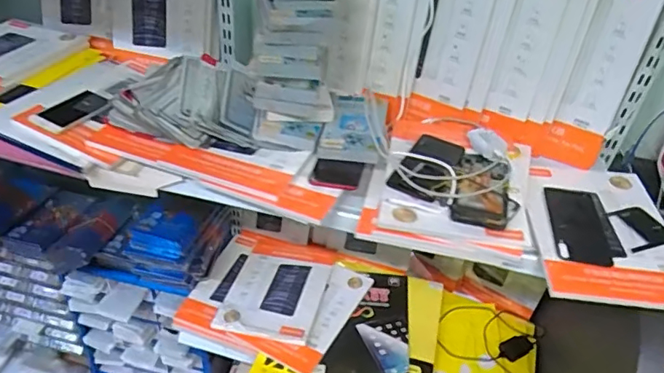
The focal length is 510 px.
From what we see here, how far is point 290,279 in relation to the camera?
1.092 metres

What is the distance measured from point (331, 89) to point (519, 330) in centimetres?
61.5

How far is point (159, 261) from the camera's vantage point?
99.2 centimetres

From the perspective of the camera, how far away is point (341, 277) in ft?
3.616

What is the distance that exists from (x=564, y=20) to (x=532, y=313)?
0.617m

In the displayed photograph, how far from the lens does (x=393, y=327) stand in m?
1.016

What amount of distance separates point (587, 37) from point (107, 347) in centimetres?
127.5

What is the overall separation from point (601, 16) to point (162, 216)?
84.4 centimetres

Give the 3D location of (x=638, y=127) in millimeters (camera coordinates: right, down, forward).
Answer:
(488, -93, 813)

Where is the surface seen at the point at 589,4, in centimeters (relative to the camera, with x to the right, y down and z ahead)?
(36.9, -26.0, 73.3)

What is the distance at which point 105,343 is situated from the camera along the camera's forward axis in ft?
4.275

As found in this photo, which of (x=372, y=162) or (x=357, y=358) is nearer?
(x=372, y=162)

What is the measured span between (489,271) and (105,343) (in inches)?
37.95

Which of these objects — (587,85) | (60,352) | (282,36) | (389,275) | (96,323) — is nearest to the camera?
(282,36)

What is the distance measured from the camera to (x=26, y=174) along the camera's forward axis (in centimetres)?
121.6

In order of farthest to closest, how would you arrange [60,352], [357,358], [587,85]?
[60,352] > [357,358] > [587,85]

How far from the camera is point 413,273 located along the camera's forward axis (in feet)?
3.729

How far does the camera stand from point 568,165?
839mm

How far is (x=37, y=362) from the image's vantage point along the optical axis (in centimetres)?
145.9

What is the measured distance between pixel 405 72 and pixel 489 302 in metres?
0.550

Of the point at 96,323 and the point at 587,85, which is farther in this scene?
the point at 96,323

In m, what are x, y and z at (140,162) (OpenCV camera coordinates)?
(-0.288, -0.036, 0.768)

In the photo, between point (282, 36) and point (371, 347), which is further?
point (371, 347)
